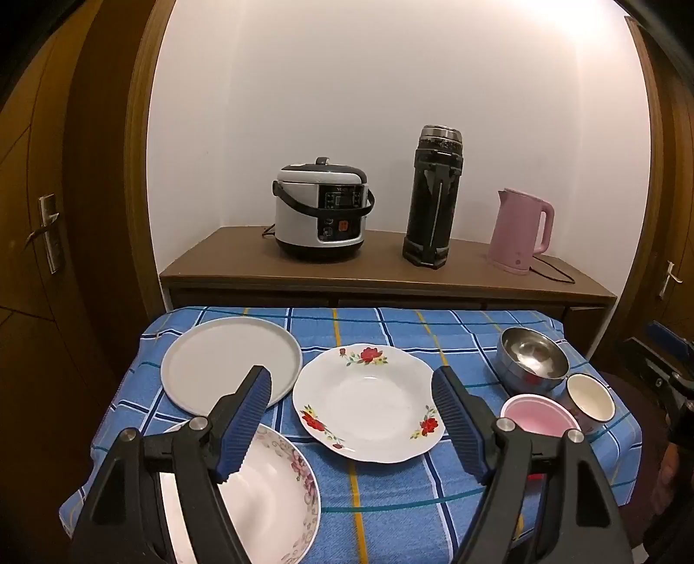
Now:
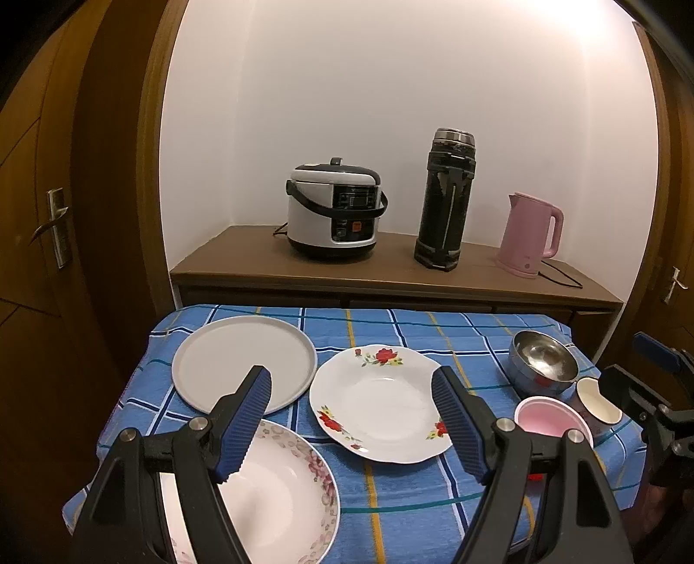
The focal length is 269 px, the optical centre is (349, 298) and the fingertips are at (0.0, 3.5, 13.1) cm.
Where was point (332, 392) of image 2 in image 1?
[316, 392]
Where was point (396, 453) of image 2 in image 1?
[379, 452]
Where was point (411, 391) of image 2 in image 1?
[395, 390]
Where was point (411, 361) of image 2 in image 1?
[396, 360]
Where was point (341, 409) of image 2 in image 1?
[324, 409]
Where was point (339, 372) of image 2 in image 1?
[323, 372]
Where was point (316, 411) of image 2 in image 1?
[299, 411]
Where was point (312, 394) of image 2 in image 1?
[295, 394]
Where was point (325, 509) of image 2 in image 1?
[307, 508]
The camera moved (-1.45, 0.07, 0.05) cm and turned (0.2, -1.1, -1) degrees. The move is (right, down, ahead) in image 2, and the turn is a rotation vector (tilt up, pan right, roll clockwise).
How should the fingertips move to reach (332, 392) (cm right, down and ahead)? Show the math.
Match in image 1: (316, 392)
Lens distortion: too large to triangulate
Depth by eye ≈ 28.6 cm
Right of the camera ≈ -1.8 cm
Down from the camera ≈ 10.4 cm
From the fingertips = (right, down, depth) - fingertips = (-1.8, 10.4, 28.6) - (0.0, 3.5, 13.1) = (-1.8, 6.9, 15.5) cm
Would closing now pinch that exact spot? no
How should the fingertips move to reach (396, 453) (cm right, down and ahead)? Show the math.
Match in image 1: (379, 452)
Lens distortion: too large to triangulate
Depth by eye ≈ 21.8 cm
Right of the camera ≈ 4.4 cm
Down from the camera ≈ 14.4 cm
From the fingertips = (right, down, depth) - fingertips = (4.4, 14.4, 21.8) - (0.0, 3.5, 13.1) = (4.4, 10.9, 8.7) cm
Would closing now pinch that exact spot? no
